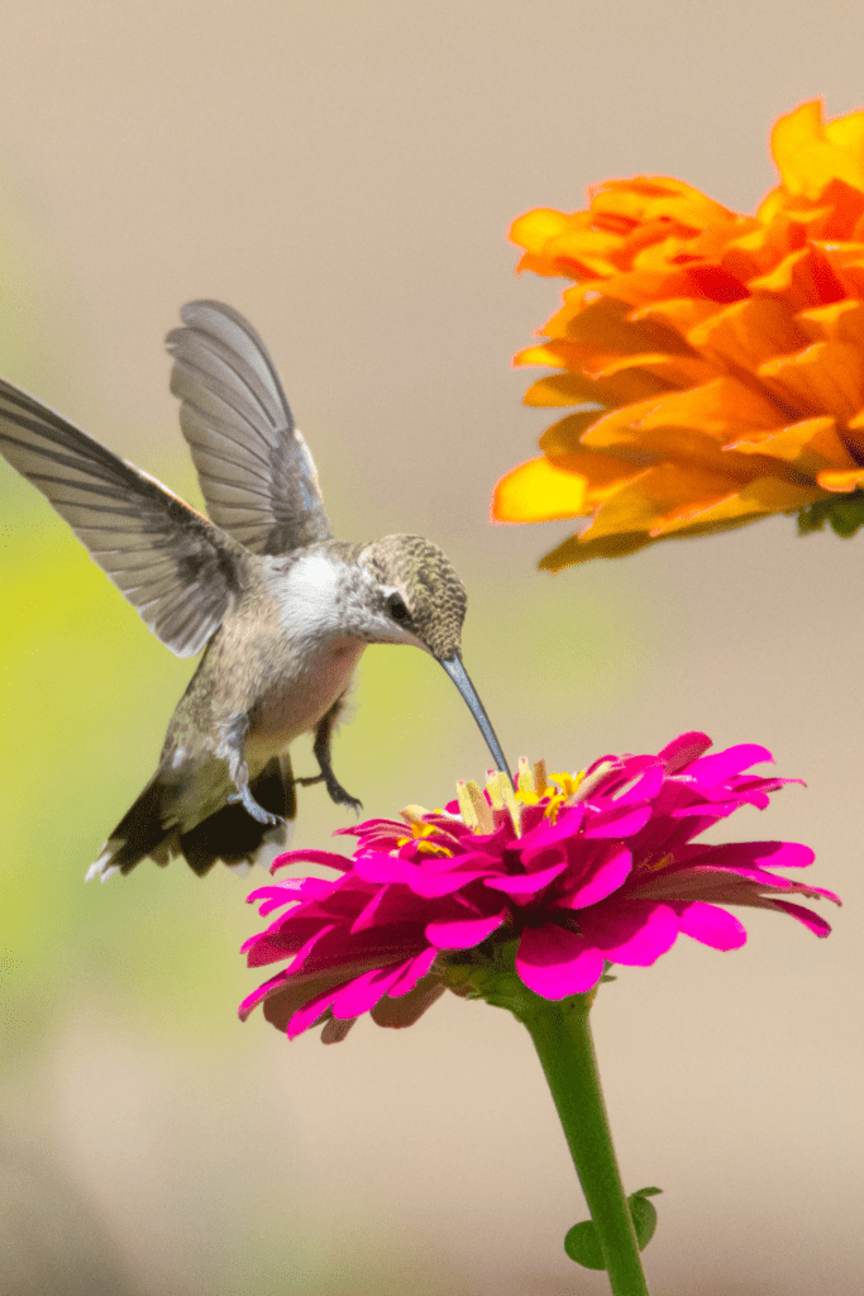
How long is the pink zinnia flower seen at (525, 889) in actual size? Tell me briefly. Best guess, 66 mm.
How far is the orange petal seen at (745, 504) to the pink zinnia flower seen at (525, 889)? Answer in a sentence. They're about 69 mm apart.
From this vantage point, how far off is the pink petal seen at (748, 854)? Tell me briefly. Around 222 mm.
Depth estimate for the pink zinnia flower seen at (525, 889), please. Tell me briefly. About 209 mm from the camera.
Let me know the depth of the orange petal seen at (745, 504). Tell me briefly. 251 mm.
